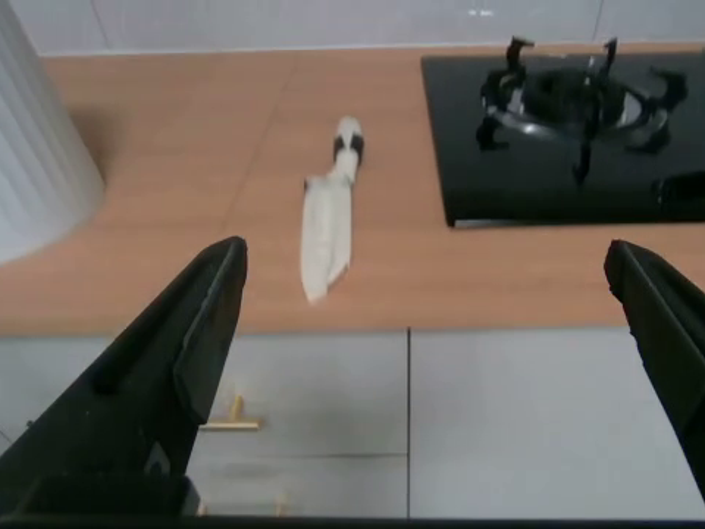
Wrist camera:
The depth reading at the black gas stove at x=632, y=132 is 19.4 inches.
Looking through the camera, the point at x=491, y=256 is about 14.6 inches away.
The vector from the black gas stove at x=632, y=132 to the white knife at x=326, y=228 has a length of 14.0 inches.
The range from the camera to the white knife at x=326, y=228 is 15.4 inches.
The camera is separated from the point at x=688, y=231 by 14.7 inches.
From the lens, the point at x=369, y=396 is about 17.0 inches away.
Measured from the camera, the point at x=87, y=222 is 17.6 inches away.
